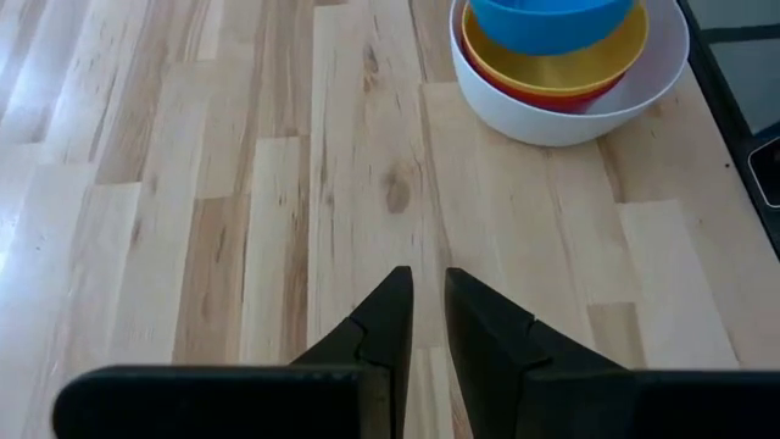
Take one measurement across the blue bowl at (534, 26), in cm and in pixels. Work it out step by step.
Real span ≈ 8.0 cm
Edge pixels: (482, 27), (617, 27)
Span in pixels = 617 - 482 = 135 px
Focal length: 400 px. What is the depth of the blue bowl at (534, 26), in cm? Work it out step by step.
Distance = focal length · real span / span in pixels = 400 · 8.0 / 135 = 23.7 cm
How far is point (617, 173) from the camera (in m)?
0.292
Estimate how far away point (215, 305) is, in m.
0.266
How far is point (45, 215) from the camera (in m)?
0.297
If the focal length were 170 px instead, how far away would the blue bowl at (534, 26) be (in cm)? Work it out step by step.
Distance = focal length · real span / span in pixels = 170 · 8.0 / 135 = 10.1 cm
